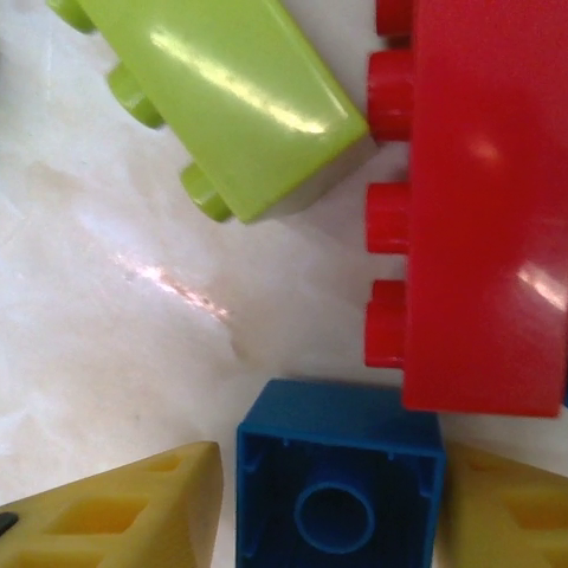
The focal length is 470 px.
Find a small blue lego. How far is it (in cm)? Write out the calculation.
Position in the image: (340, 473)
Opposite edges: (236, 473), (444, 473)
Size in pixels = 444 - 236 = 208 px
True size ~ 3.3 cm
Distance = focal length * true size / size in pixels = 470 * 3.3 / 208 = 7.5 cm
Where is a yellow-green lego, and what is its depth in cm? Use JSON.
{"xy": [225, 95], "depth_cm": 5.6}
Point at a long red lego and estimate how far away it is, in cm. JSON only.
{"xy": [486, 200], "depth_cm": 5.3}
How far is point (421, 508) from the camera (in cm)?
7.9
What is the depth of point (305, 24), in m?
0.079
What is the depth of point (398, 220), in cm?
5.8
